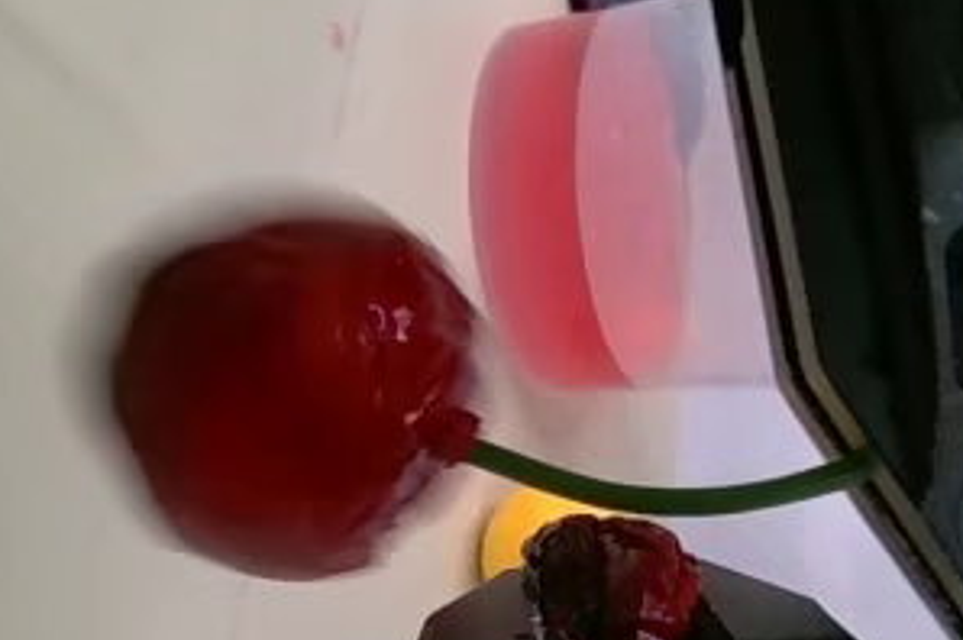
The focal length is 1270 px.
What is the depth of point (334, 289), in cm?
9.4
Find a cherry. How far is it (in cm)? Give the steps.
Position in the image: (289, 373)
Edges: (294, 218), (294, 576)
Apparent size = 576 - 218 = 358 px
True size ≈ 2.9 cm
Depth = focal length × true size / apparent size = 1270 × 2.9 / 358 = 10.3 cm
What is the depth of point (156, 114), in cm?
31.7
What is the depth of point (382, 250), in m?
0.097
